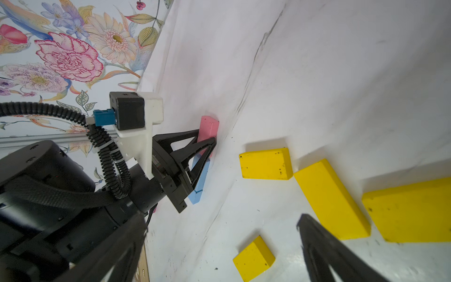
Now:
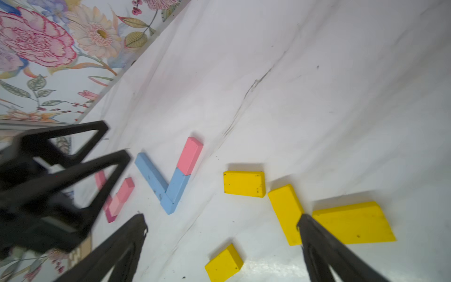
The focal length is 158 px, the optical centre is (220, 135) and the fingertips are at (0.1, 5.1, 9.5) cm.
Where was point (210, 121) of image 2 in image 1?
[221, 98]
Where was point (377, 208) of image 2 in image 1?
out of view
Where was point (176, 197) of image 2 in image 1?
[199, 186]
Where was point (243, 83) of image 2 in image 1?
[250, 42]
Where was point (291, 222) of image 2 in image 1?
[329, 209]
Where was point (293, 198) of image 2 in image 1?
[331, 177]
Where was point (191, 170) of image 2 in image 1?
[208, 157]
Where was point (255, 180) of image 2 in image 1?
[277, 159]
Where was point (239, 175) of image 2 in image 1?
[257, 156]
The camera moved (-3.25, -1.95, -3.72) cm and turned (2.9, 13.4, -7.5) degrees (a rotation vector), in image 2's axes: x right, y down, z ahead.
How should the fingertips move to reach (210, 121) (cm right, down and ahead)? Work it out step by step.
Match in image 1: (221, 98)
Lens distortion: small
With the camera's turn undone = (221, 98) rotated by (-2.9, -13.4, 7.5) degrees = (188, 104)
Parallax in x = 188 − 210 = -22 px
Pixels from centre = 188 − 220 = -32 px
Depth = (focal length × move right − pixels from centre × move ahead) ÷ parallax = (158 × (-3.25) − (-32) × (-3.72)) ÷ (-22) = (-513.5 − 119.04) ÷ (-22) = -632.54 ÷ (-22) = 28.8 cm
Right of the camera ≈ -1.8 cm
Down from the camera ≈ -2.4 cm
Offset = (right, down, depth) − fingertips = (-1.8, -2.4, 28.8) − (0.1, 5.1, 9.5) = (-1.9, -7.5, 19.3) cm
Between the fingers? no
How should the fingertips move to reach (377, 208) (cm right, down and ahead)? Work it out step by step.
Match in image 1: out of view, so can't triangulate
Estimated depth ≈ 15.0 cm
Right of the camera ≈ 15.0 cm
Down from the camera ≈ 6.5 cm
Offset = (right, down, depth) − fingertips = (15.0, 6.5, 15.0) − (0.1, 5.1, 9.5) = (14.9, 1.4, 5.5) cm
Between the fingers? no
